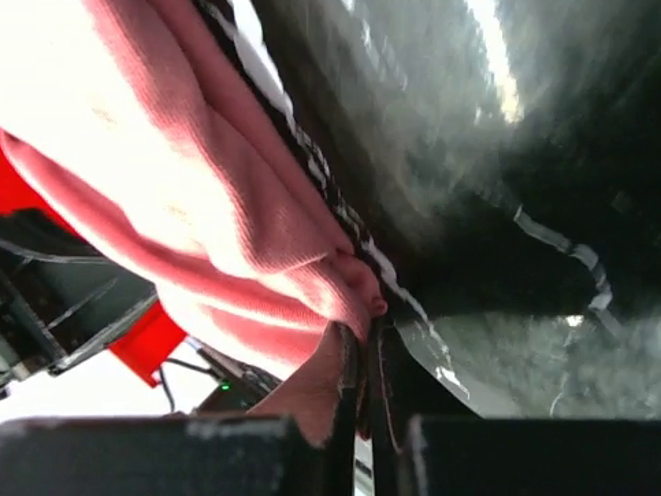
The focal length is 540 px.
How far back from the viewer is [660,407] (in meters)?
0.087

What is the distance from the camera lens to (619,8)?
0.048 metres

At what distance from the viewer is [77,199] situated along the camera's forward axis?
216mm

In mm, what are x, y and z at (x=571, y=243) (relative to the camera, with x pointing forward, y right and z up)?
(75, 35, 1)

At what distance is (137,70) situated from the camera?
98 mm

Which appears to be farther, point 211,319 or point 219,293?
point 211,319

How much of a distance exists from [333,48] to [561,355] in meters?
0.069

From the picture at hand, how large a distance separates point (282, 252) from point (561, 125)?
6.7 centimetres

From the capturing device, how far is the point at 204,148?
105mm

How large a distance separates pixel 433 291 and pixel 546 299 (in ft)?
0.106

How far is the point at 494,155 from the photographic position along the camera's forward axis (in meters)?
0.074

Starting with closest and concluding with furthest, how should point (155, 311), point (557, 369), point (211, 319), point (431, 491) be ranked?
point (431, 491), point (557, 369), point (211, 319), point (155, 311)

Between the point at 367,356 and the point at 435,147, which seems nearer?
the point at 435,147

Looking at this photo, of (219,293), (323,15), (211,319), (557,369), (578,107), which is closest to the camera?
(578,107)

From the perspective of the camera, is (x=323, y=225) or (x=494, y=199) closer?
(x=494, y=199)

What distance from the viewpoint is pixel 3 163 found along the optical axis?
50.1cm

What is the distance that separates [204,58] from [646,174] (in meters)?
0.080

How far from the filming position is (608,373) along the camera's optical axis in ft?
0.299

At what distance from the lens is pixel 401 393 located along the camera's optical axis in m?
0.086

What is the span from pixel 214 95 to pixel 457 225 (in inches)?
2.13

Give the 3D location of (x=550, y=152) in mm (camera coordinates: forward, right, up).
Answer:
(66, 28, 12)

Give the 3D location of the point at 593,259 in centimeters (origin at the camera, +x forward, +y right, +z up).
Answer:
(7.4, 3.8, -0.2)

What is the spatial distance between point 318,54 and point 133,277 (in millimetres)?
260
